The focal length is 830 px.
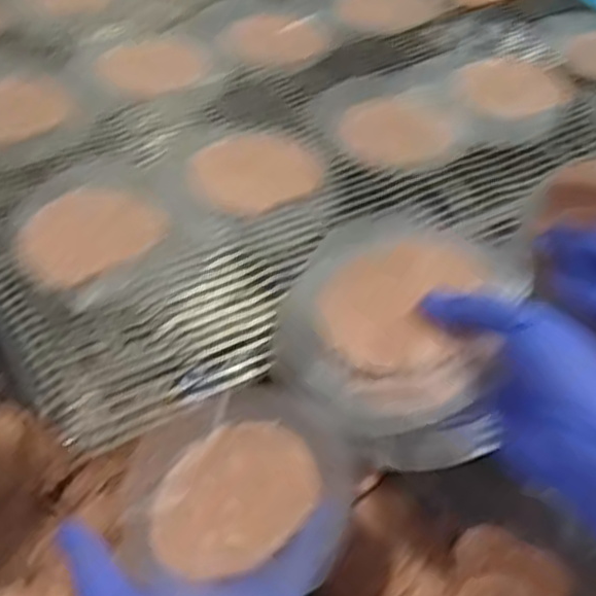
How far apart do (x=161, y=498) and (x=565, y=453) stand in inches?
7.73

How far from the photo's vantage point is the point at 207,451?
0.435 meters

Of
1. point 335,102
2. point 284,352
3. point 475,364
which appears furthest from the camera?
point 335,102

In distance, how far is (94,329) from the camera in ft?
1.517

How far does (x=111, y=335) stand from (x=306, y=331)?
0.110 m

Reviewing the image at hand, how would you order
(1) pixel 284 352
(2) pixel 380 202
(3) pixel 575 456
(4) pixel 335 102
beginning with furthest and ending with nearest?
(4) pixel 335 102
(2) pixel 380 202
(1) pixel 284 352
(3) pixel 575 456

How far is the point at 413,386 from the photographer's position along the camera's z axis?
1.357ft

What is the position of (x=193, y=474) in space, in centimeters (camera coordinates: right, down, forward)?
(-5.4, 9.0, 43.0)

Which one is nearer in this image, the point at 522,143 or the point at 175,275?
the point at 175,275

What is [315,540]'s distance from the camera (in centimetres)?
39.3

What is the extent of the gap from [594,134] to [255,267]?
0.929 feet

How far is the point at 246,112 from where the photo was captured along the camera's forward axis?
628mm

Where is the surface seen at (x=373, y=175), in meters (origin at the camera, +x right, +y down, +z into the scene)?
(0.051, -0.084, 0.563)

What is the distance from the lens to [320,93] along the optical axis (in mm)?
643

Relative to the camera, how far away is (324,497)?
15.80 inches

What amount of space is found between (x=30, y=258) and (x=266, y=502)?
20.1cm

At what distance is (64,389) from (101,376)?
0.021 meters

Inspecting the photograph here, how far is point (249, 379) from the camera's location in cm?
44.6

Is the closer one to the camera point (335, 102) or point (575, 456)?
point (575, 456)

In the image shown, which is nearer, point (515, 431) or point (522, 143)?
point (515, 431)

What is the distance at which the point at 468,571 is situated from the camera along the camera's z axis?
0.564 metres

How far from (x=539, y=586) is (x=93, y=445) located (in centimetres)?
30.4

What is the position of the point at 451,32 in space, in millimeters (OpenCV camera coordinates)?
(131, -227, 700)
